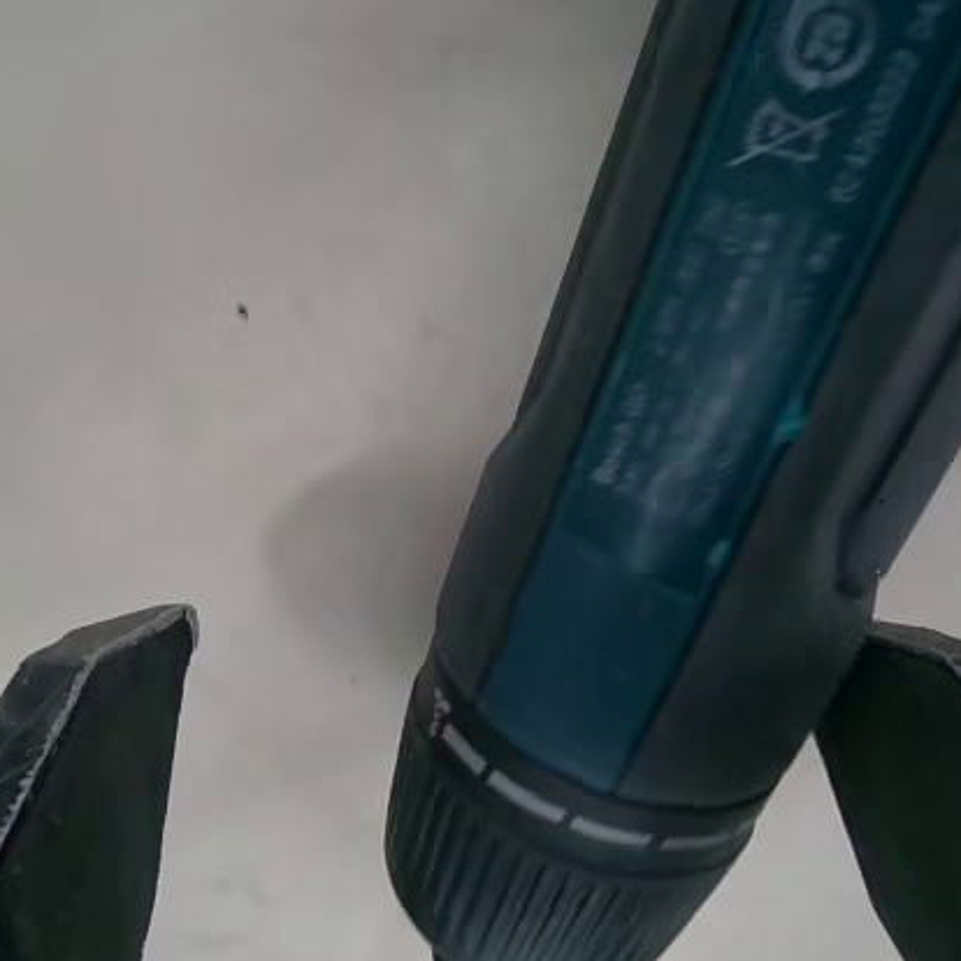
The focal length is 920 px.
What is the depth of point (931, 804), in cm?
7.9
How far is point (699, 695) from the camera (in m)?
0.076
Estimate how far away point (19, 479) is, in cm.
12.0
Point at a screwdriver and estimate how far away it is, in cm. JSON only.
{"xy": [860, 170], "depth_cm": 6.2}
